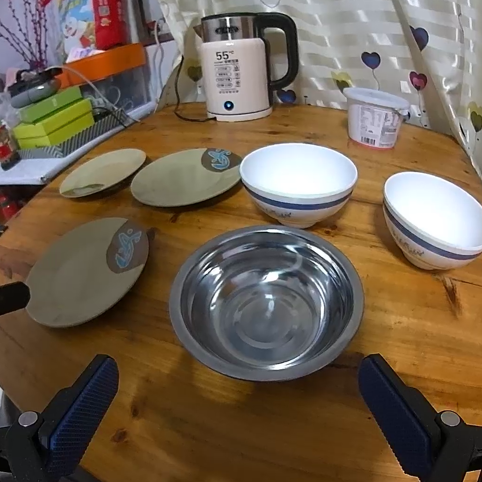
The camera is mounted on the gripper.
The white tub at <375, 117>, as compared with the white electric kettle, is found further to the right in the image.
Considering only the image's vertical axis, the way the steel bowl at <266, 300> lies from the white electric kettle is down.
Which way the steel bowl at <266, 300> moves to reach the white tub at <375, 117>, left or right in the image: right.
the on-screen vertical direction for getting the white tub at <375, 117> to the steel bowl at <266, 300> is down
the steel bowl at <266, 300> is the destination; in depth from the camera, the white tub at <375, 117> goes closer
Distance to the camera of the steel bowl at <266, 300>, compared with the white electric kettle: closer.
